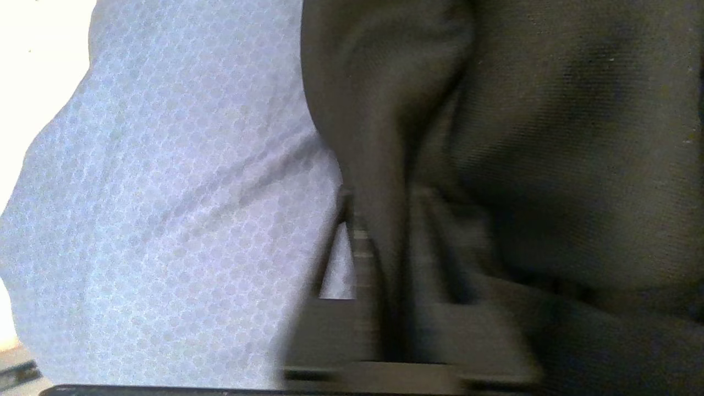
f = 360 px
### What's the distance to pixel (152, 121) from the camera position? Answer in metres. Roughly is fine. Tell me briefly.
0.20 m or so.

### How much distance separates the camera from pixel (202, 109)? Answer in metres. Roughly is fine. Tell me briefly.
About 0.20 m from the camera.

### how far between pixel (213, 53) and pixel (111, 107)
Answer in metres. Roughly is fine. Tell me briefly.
Approximately 0.07 m.

